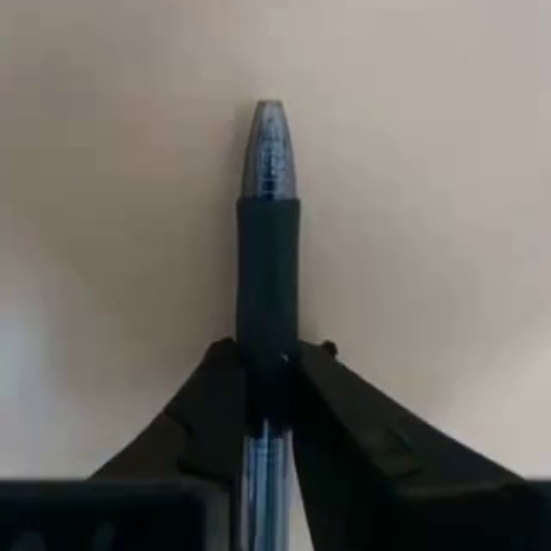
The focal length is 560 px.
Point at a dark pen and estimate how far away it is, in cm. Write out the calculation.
Location: (269, 196)
Opposite edges: (236, 338), (296, 339)
Size in pixels = √((296 - 236)² + (339 - 338)²) = 60 px
Physical size ≈ 1.0 cm
Distance from the camera = focal length × physical size / size in pixels = 560 × 1.0 / 60 = 9.3 cm
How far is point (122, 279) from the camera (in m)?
0.092
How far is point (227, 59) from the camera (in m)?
0.085
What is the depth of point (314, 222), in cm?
9.7
